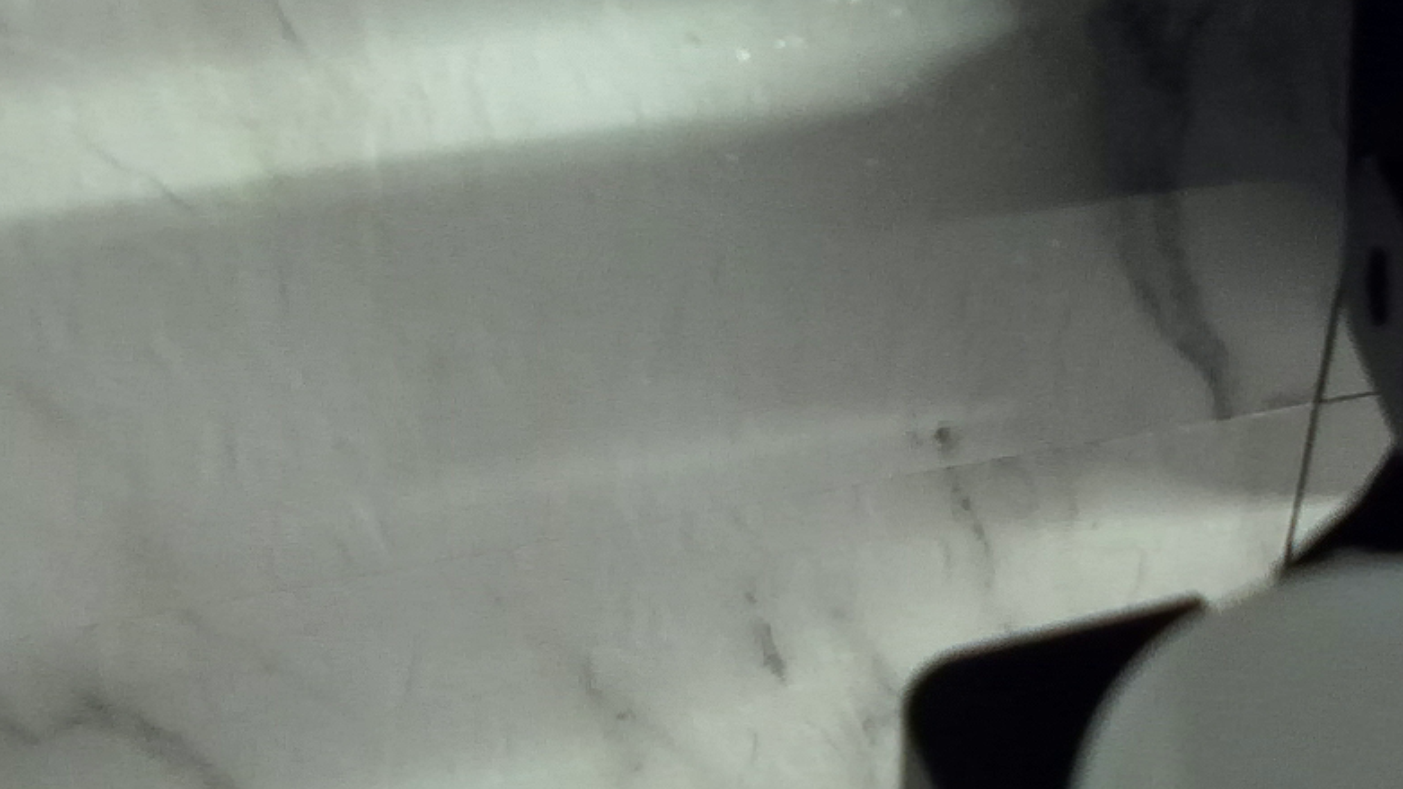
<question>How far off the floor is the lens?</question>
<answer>15.1 cm</answer>
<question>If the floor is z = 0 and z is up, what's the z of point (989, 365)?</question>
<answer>0.0 cm</answer>
